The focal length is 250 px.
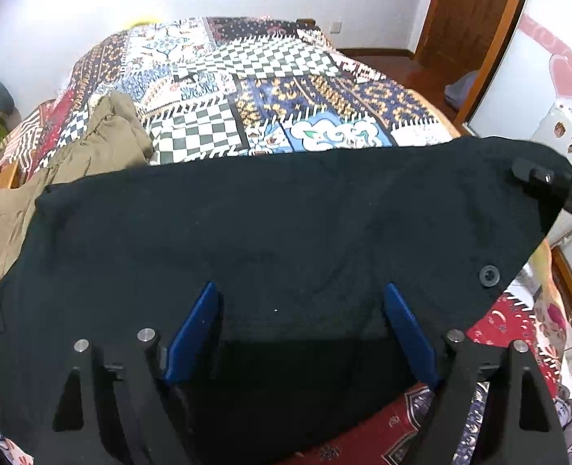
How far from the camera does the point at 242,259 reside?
141mm

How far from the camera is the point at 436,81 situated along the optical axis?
4.751 feet

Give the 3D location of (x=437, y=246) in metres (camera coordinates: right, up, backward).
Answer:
(0.106, -0.011, -0.153)

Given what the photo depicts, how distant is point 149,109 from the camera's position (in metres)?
0.259

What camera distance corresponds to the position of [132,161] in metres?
0.194

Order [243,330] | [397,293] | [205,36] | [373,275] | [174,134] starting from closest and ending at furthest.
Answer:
[397,293] → [243,330] → [373,275] → [174,134] → [205,36]

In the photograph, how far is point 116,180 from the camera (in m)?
0.165

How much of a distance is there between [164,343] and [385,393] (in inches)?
4.02

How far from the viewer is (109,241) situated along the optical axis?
0.140m

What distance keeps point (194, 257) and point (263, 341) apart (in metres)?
0.062

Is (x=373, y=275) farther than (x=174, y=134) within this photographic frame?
No

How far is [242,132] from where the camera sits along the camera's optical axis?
253 mm

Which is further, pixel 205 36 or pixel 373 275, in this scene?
pixel 205 36

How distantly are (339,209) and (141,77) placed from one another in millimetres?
360

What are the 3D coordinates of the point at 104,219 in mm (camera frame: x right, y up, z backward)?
(-133, 7, -148)

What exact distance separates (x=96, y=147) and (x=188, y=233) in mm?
210

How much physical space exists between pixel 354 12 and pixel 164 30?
4.952ft

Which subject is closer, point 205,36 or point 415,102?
point 415,102

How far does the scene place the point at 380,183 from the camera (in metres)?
0.180

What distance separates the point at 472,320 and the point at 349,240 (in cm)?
10.0

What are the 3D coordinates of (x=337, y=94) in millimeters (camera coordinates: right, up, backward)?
(72, 196, -315)

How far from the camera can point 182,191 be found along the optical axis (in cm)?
16.1

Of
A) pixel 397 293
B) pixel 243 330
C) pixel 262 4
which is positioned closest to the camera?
pixel 397 293
